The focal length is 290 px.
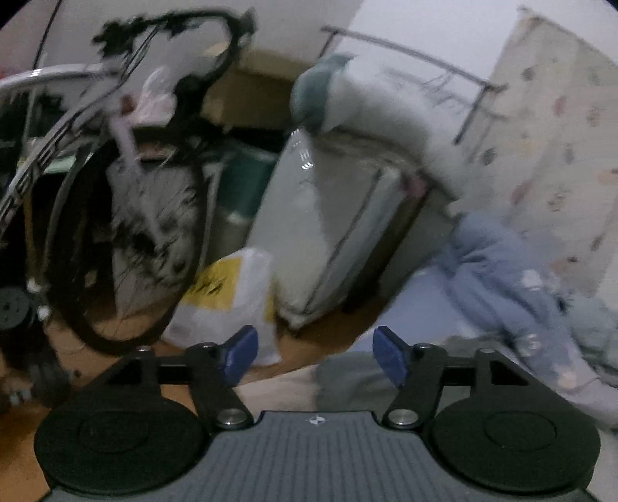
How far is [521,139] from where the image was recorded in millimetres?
1008

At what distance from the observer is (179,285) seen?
816mm

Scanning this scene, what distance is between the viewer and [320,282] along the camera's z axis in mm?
863

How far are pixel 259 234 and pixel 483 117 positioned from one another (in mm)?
1156

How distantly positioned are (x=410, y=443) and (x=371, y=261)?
115.3 cm

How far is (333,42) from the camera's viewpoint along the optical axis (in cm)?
134.0

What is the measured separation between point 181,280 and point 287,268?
1.111 ft

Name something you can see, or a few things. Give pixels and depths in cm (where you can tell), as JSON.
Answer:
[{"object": "pale suitcase-like case", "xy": [331, 216], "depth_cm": 82.9}, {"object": "patterned cloth", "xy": [556, 135]}, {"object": "grey garment", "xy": [347, 380]}, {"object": "bed", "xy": [420, 293], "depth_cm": 84.5}, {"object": "bicycle", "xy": [115, 185]}]

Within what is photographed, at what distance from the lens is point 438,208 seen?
3.829ft

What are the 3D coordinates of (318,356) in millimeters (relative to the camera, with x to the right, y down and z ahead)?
(0, 332, 951)

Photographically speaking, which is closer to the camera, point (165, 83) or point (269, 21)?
point (165, 83)

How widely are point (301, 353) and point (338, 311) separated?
1.035 feet

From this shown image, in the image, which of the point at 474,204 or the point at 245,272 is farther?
the point at 474,204

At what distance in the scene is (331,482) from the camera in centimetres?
4.0

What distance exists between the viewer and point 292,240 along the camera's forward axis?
0.893 meters

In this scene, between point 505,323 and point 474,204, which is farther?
point 474,204

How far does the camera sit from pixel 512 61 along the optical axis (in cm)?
92.5

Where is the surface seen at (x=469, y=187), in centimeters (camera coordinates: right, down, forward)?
(70.4, -34.0, 119.1)
